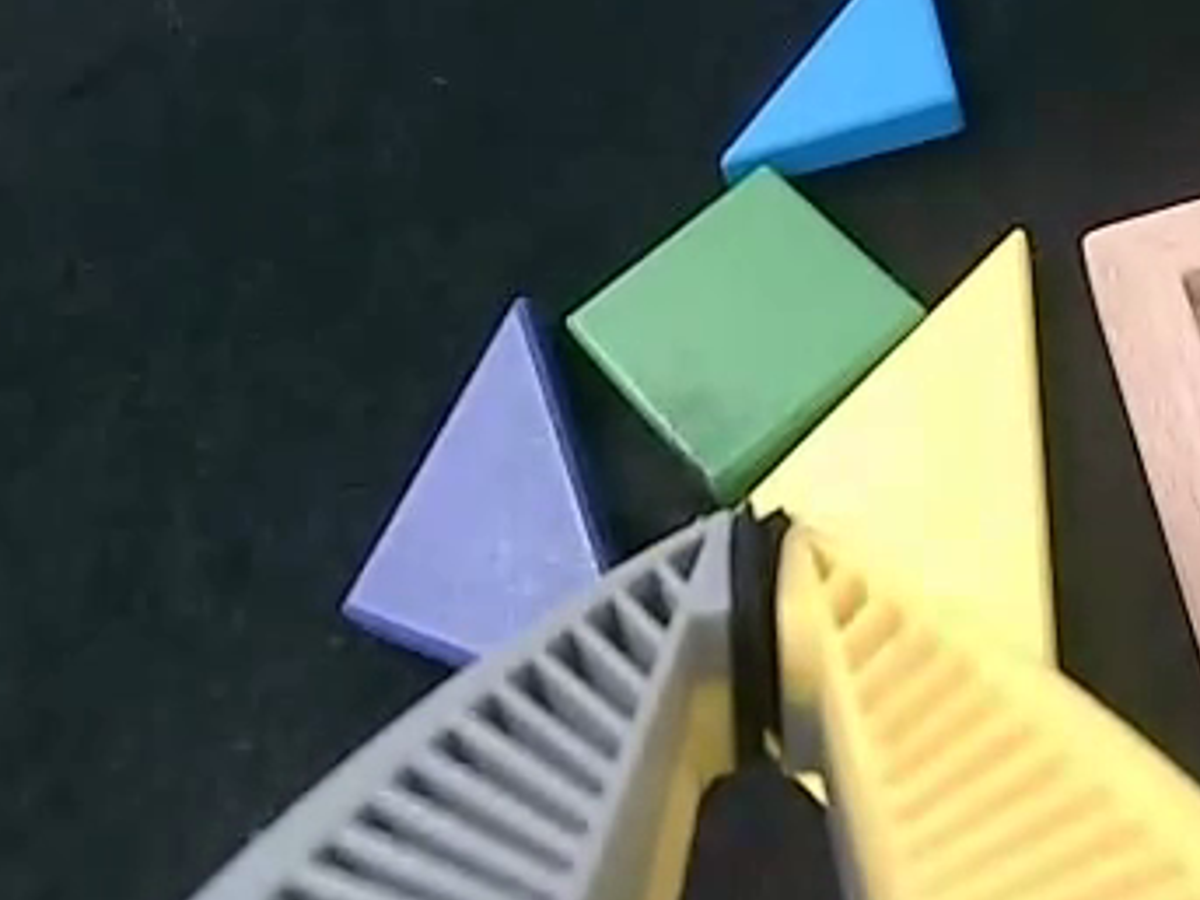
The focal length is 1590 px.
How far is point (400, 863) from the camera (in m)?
0.090
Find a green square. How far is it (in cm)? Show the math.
Position in the image: (746, 330)
Endpoints: (645, 416), (838, 228)
Span in the image = √((838 - 645)² + (416 - 228)²) = 269 px
Actual span ≈ 3.5 cm
Depth = focal length · actual span / span in the image = 1590 · 3.5 / 269 = 20.7 cm
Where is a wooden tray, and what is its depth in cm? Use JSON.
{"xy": [1149, 421], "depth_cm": 18.7}
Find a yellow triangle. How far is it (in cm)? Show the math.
Position in the image: (939, 460)
Endpoints: (782, 462), (1041, 445)
Span in the image = √((1041 - 782)² + (462 - 445)²) = 260 px
Actual span ≈ 3.1 cm
Depth = focal length · actual span / span in the image = 1590 · 3.1 / 260 = 19.0 cm
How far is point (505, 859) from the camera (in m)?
0.091
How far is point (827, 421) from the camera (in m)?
0.192
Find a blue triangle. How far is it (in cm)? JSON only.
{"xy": [858, 78], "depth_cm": 22.0}
